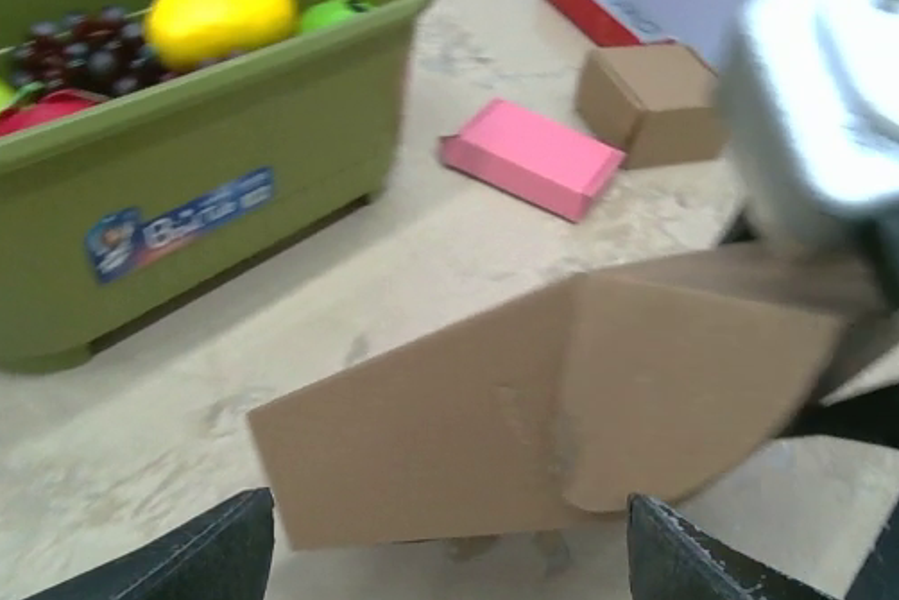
1. Question for the scene: gripper goes 19 in ahead in its facing direction — is the olive plastic tub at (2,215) still beyond it?
no
2. Lateral shift needed to align the end effector with the olive plastic tub?
8.3 in to the left
